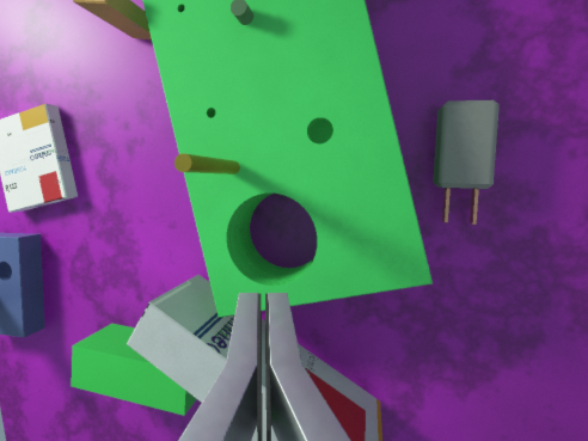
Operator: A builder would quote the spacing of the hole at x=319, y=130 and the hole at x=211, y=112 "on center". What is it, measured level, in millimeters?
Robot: 55
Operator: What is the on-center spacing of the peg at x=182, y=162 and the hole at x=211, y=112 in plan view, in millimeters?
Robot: 30
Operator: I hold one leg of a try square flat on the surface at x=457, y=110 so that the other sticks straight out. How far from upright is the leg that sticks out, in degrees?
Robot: 3
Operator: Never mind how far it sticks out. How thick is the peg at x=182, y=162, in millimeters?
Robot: 7
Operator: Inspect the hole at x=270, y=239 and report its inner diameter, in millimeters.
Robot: 46
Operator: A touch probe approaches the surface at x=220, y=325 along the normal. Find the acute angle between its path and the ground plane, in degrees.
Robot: 0
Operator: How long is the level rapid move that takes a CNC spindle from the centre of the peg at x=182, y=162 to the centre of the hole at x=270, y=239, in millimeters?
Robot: 40
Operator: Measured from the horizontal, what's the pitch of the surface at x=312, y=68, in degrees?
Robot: 0
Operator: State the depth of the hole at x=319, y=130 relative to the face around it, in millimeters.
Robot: 9
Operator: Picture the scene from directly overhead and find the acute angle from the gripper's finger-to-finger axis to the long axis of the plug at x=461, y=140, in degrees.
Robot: 88
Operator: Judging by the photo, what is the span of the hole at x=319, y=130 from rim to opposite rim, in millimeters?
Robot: 12
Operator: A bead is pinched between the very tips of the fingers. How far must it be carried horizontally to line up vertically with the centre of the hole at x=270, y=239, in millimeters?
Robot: 21
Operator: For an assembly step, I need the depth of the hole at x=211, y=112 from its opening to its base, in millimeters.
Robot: 9
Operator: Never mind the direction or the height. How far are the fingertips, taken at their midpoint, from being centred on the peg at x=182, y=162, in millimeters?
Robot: 59
